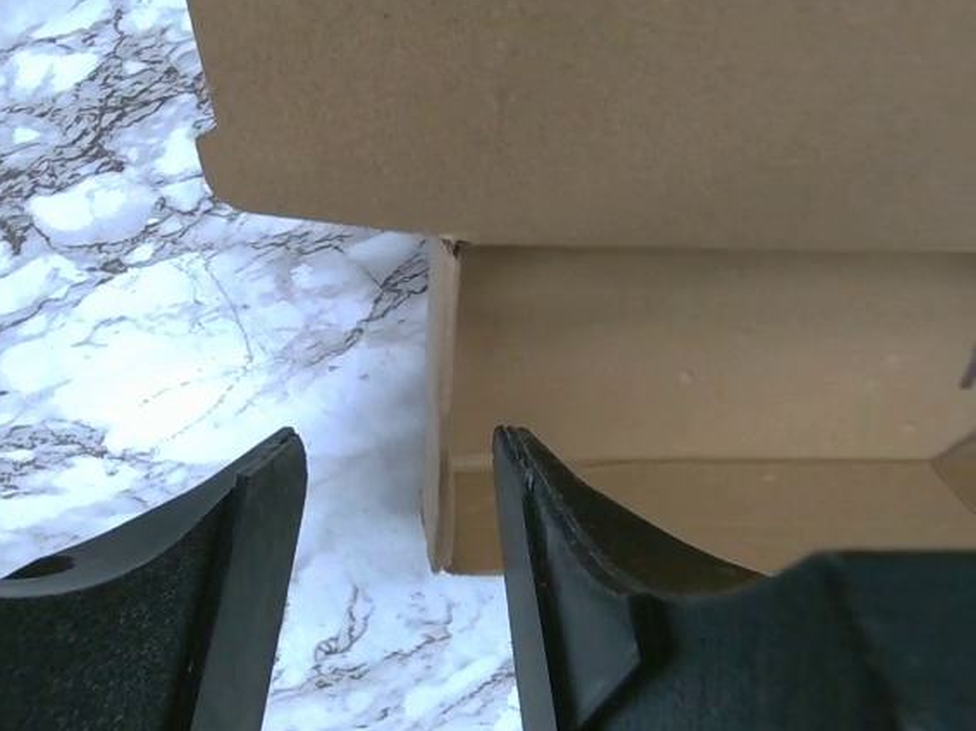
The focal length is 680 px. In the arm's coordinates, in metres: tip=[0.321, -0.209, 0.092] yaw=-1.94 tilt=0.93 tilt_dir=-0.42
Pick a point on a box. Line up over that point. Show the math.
Box: at (684, 155)
Going straight down, the gripper lands at: (391, 426)
Offset right in the image ≈ 0.047 m
Offset up in the image ≈ 0.050 m
Image right, in the arm's axes = (cos(yaw), sin(yaw)) = (cos(-1.94), sin(-1.94)) = (-0.361, -0.933)
Image up, in the arm's axes = (-sin(yaw), cos(yaw)) = (0.933, -0.361)
Move = offset right × image right + offset up × image up = 0.047 × (-0.361, -0.933) + 0.050 × (0.933, -0.361) = (0.030, -0.062) m
New position = tip + move = (0.321, -0.209) + (0.030, -0.062) = (0.351, -0.271) m
Distance to move = √(0.030² + (-0.062)²) = 0.069 m
Lined up before the move (within 0.02 m)? 0.069 ≥ 0.02, so no
